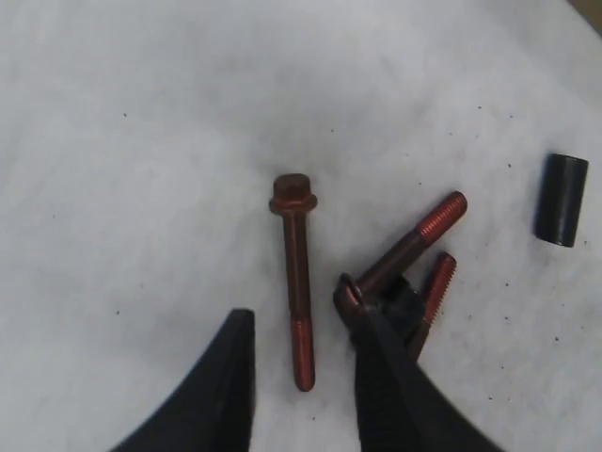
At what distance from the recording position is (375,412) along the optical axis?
9.5 centimetres

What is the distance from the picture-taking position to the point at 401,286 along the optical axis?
212mm

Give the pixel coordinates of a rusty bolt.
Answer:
(298,283)

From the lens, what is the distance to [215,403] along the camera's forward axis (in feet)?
0.26

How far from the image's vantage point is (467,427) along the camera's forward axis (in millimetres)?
76

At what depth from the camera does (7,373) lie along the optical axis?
0.18 metres

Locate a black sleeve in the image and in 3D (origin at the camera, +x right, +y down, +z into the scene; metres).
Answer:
[400, 305], at (0.044, 0.045, 0.209)

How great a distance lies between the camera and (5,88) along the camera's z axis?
161 millimetres

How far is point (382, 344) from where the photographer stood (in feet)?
0.33

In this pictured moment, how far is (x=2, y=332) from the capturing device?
17.4cm
